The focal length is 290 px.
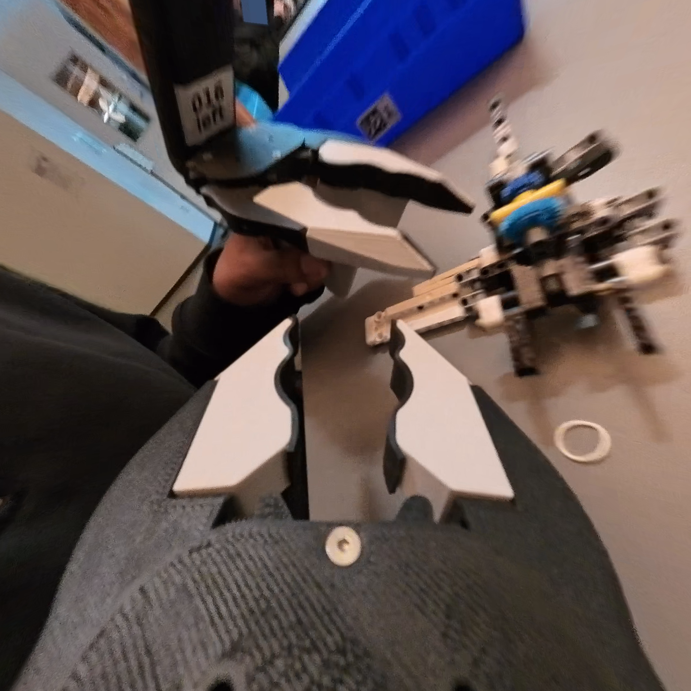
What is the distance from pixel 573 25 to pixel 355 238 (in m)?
0.26

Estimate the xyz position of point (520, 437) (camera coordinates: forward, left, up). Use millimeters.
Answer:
(74, -45, -23)

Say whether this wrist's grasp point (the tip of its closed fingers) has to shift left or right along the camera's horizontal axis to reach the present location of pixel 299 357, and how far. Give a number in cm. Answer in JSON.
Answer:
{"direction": "left", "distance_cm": 4.9}

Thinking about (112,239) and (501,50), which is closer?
(501,50)

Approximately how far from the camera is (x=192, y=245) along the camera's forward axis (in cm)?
382.8

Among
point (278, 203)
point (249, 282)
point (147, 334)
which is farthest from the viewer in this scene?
point (147, 334)

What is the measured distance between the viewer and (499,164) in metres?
0.15

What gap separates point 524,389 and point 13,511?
27.6 cm

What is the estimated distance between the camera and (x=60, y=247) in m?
3.27

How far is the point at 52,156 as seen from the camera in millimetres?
2874

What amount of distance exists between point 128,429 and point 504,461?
0.24 m

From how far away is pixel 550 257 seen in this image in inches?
5.00

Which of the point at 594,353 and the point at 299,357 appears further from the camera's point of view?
the point at 299,357

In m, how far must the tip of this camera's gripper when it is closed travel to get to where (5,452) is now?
0.21

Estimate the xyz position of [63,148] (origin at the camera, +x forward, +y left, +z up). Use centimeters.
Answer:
(288.4, 280.5, 196.0)

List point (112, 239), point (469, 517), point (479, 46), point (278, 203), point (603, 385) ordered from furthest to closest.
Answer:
point (112, 239) → point (479, 46) → point (278, 203) → point (603, 385) → point (469, 517)

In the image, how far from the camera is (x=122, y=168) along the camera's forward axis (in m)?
3.38

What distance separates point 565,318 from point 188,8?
0.22 metres

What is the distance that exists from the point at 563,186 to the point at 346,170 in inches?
4.43

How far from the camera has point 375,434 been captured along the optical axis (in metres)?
0.19

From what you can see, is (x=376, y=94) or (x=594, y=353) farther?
(x=376, y=94)

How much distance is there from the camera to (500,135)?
15.4 cm

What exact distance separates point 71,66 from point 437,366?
5.35m

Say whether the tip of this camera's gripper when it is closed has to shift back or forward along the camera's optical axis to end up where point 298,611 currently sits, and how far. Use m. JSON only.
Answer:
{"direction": "back", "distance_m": 0.110}

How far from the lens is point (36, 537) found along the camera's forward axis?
15.6cm

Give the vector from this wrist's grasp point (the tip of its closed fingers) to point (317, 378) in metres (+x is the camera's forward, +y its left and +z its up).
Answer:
(0.101, 0.025, -0.043)

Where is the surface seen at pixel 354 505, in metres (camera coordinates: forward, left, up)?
(0.181, -0.006, -0.100)
